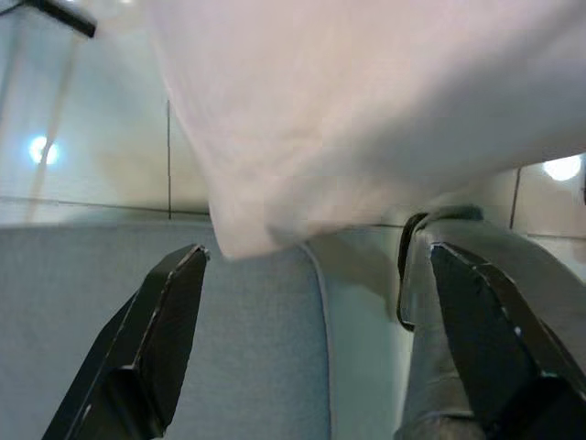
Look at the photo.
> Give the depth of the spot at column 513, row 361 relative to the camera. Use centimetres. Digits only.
7.3
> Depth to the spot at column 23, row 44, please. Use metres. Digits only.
0.789
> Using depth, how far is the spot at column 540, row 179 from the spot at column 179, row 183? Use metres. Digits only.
0.629
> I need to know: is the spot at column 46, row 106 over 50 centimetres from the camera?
yes
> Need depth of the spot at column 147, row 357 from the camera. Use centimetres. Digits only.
7.1
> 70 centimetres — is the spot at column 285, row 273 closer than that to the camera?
yes
